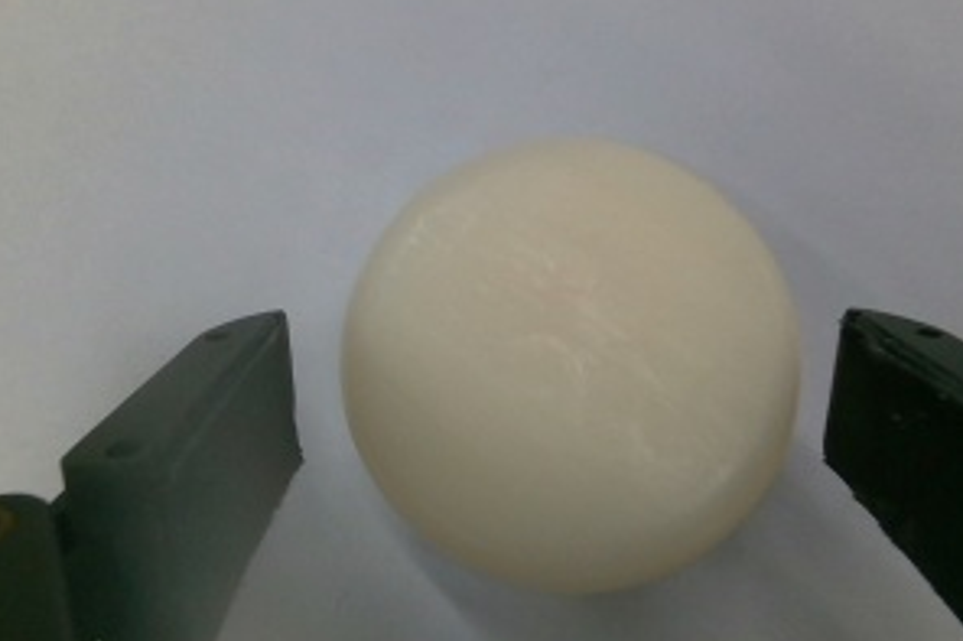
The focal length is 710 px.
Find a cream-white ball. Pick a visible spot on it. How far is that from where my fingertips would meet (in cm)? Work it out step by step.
Where the fingertips would meet: at (555, 346), depth: about 11.2 cm
Cream-white ball: at (570, 333), depth: about 9.8 cm
Forward = object depth - fingertip depth = 9.8 - 11.2 = -1.4 cm
Right of the fingertips: about 0.1 cm
Down from the fingertips: about -0.3 cm
Total distance = sqrt(forward^2 + right^2 + down^2) = sqrt((-1.4)^2 + 0.1^2 + (-0.3)^2) = 1.4 cm
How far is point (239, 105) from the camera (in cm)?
15.9
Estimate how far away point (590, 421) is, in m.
0.094
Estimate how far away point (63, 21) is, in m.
0.172
